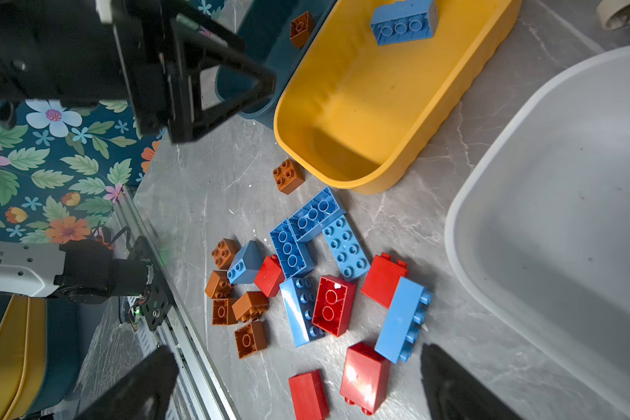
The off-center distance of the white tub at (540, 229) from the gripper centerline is nineteen centimetres to the right.
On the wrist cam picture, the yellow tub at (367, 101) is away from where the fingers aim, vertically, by seven centimetres up.
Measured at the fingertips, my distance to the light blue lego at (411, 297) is fifteen centimetres.
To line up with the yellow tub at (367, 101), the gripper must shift right.
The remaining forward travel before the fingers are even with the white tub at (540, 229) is ten centimetres.
